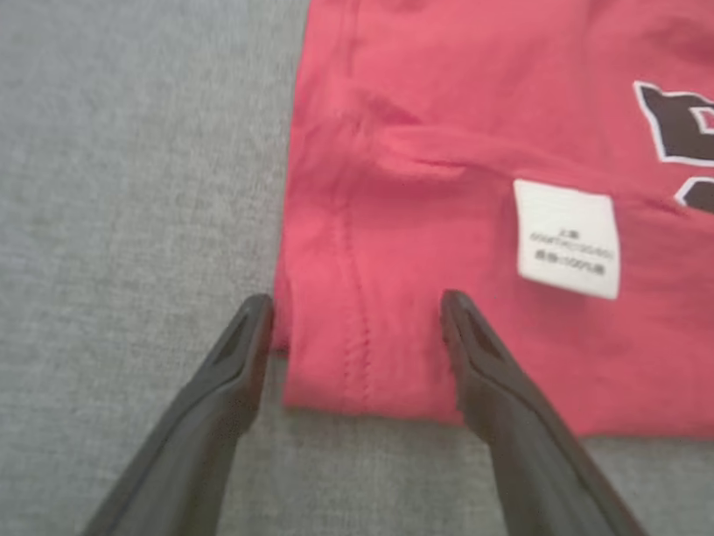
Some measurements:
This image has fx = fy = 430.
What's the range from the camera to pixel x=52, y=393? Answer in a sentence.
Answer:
In this image, the depth of pixel x=52, y=393 is roughly 9 centimeters.
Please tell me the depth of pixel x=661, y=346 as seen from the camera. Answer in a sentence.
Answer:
Relative to the camera, pixel x=661, y=346 sits at a depth of 12 centimeters.
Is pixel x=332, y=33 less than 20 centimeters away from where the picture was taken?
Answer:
yes
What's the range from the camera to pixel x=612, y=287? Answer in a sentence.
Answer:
Pixel x=612, y=287 has a depth from the camera of 10 centimeters.
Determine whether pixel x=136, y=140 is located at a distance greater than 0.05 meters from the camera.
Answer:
yes
